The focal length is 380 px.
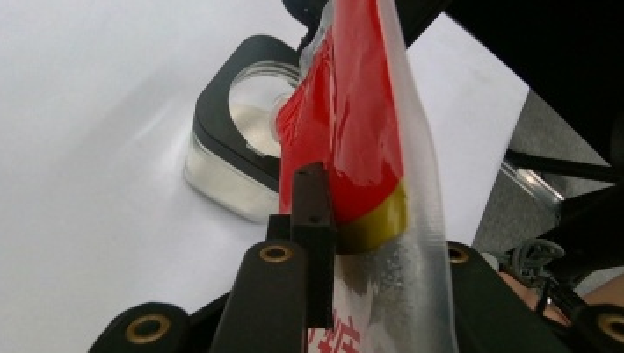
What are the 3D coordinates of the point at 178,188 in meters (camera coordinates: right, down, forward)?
(-0.086, 0.008, 0.243)

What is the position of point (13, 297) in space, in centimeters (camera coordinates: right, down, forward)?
(-15.7, 6.4, 19.2)

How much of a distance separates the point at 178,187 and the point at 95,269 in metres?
0.07

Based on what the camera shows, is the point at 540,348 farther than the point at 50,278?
No

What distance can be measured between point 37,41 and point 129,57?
0.177 feet

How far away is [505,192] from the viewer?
132.0 cm

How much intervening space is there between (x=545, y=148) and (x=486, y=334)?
161.0 cm

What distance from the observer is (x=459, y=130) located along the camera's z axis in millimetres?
359

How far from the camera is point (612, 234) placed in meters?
0.38

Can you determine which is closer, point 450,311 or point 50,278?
point 450,311

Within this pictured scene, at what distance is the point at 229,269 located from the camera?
0.24 m

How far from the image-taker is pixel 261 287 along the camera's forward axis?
0.07 metres

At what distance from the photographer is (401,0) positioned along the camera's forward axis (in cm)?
17.6

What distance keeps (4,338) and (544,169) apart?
1.44m

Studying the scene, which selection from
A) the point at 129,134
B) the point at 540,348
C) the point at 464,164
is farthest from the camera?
the point at 464,164

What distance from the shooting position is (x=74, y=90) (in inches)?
9.39

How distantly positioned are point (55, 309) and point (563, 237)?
481 mm

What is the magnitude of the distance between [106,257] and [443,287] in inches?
8.19

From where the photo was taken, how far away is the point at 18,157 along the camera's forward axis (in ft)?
0.70

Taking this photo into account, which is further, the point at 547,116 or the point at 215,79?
the point at 547,116

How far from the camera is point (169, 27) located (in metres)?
0.28

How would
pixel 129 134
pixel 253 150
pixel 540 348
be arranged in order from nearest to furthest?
pixel 540 348
pixel 253 150
pixel 129 134

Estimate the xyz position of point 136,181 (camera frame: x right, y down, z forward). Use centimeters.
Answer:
(-11.0, 0.3, 23.5)
